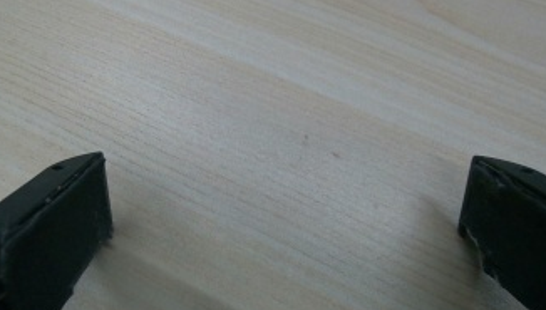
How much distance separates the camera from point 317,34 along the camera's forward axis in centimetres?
13.0

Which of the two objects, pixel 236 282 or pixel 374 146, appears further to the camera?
pixel 374 146

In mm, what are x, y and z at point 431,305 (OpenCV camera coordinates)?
(39, 37, 93)

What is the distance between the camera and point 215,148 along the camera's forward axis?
10.7 cm

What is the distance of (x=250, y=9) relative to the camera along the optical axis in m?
0.134

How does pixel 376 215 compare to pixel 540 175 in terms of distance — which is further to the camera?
pixel 376 215

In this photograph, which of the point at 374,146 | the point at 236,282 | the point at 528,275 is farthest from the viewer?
the point at 374,146

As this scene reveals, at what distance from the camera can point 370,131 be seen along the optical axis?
114mm

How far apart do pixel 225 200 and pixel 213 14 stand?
0.235 ft

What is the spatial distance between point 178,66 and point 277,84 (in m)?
0.034

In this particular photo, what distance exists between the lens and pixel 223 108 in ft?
0.373

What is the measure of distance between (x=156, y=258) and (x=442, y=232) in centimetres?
7.7

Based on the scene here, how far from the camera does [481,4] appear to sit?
0.471 feet

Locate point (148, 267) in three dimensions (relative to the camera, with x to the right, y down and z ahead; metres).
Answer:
(-0.032, 0.028, 0.091)

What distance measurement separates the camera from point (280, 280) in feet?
0.302

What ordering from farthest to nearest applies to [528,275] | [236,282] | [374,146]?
[374,146], [236,282], [528,275]

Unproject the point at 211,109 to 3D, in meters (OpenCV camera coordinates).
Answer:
(-0.019, -0.014, 0.113)

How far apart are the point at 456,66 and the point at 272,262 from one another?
0.093m

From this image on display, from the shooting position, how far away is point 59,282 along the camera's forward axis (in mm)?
64

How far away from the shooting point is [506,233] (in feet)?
0.248

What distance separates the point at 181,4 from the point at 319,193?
0.087 m

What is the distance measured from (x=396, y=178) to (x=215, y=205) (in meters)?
0.053

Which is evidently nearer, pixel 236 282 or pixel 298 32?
pixel 236 282
